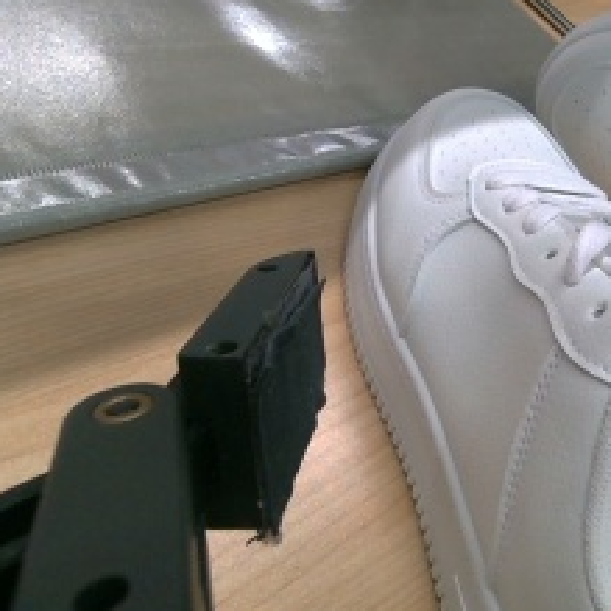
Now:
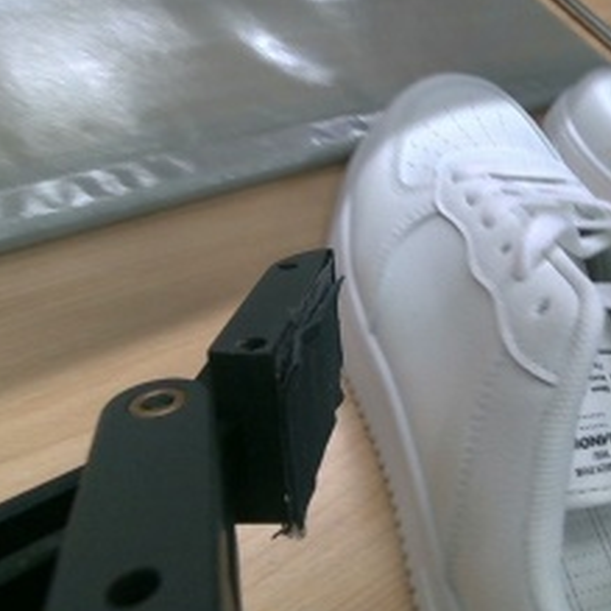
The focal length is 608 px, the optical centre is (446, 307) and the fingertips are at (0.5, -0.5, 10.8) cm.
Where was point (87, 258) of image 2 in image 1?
[106, 250]
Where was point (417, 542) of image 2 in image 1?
[449, 548]
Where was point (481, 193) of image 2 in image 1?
[519, 203]
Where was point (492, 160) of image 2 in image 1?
[523, 172]
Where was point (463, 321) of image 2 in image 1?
[508, 324]
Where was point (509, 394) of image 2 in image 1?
[565, 395]
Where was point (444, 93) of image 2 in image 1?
[467, 106]
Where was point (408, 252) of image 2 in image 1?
[443, 257]
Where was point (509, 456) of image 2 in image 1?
[565, 456]
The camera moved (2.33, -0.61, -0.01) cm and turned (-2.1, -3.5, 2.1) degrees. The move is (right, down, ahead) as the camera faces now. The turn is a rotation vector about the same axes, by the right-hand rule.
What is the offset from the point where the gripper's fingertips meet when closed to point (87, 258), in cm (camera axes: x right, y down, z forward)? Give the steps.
Match in image 1: (106, 250)
Lens distortion: small
With the camera's turn undone = (106, 250) rotated by (2.1, 3.5, -2.1) degrees = (150, 241)
Disparity in x = 150 - 87 = 63 px
Pixels from centre = 150 - 446 = -296 px
Depth = (focal length × move right - pixels from centre × move ahead) / disparity = (608 × 2.33 - (-296) × (-0.01)) / 63 = (1416.64 - 2.96) / 63 = 1413.68 / 63 = 22.4 cm
Right of the camera = (x - centre x) × depth / focal length = (87 - 446) × 22.4 / 608 = -13.2 cm
Down from the camera = (y - centre y) × depth / focal length = (258 - 307) × 22.4 / 608 = -1.8 cm
From the fingertips = (right, down, depth) - fingertips = (-13.2, -1.8, 22.4) - (0.5, -0.5, 10.8) = (-13.7, -1.3, 11.6) cm
Between the fingers? no
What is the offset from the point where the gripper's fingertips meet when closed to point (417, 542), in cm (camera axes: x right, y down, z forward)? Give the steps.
Match in image 1: (449, 548)
Lens distortion: small
With the camera's turn undone = (449, 548) rotated by (2.1, 3.5, -2.1) degrees = (494, 522)
Disparity in x = 494 - 417 = 77 px
Pixels from centre = 494 - 446 = 48 px
Depth = (focal length × move right - pixels from centre × move ahead) / disparity = (608 × 2.33 - 48 × (-0.01)) / 77 = (1416.64 - (-0.48)) / 77 = 1417.12 / 77 = 18.4 cm
Right of the camera = (x - centre x) × depth / focal length = (417 - 446) × 18.4 / 608 = -0.9 cm
Down from the camera = (y - centre y) × depth / focal length = (542 - 307) × 18.4 / 608 = 7.1 cm
From the fingertips = (right, down, depth) - fingertips = (-0.9, 7.1, 18.4) - (0.5, -0.5, 10.8) = (-1.4, 7.6, 7.6) cm
Between the fingers? no
